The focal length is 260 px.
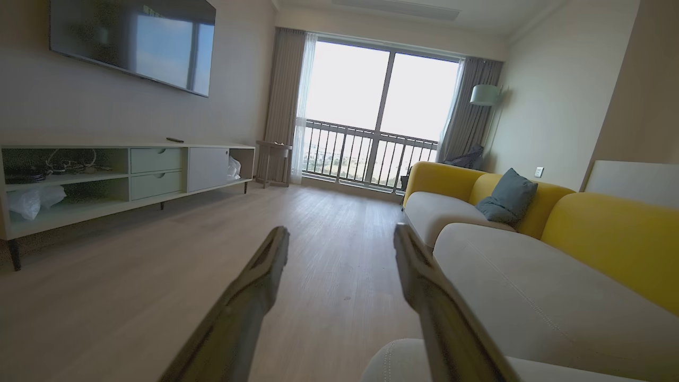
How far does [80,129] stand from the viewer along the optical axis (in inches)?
53.04

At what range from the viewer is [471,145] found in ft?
10.433

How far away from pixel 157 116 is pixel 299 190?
1640 millimetres

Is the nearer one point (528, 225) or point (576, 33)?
point (528, 225)

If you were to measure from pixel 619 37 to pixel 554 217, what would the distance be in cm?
121.2

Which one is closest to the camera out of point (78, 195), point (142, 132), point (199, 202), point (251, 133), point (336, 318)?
point (336, 318)

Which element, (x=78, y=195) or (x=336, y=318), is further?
(x=78, y=195)

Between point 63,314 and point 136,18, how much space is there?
1.541 metres

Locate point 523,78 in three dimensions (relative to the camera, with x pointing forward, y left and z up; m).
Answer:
(2.518, -1.816, 1.091)

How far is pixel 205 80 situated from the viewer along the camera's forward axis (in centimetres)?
209.0

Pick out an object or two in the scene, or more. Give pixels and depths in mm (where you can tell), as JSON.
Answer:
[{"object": "balcony window", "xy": [372, 106]}, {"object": "low TV cabinet", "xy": [122, 174], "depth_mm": 1245}]

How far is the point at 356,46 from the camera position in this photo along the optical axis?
3.378 metres

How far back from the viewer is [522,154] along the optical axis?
232.0 cm

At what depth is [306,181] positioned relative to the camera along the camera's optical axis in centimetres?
358.2

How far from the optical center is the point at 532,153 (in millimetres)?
2173

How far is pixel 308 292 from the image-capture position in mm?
1156

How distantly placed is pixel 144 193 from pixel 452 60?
3463 mm

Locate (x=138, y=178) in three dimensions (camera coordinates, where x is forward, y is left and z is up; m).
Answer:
(1.350, 1.047, 0.060)
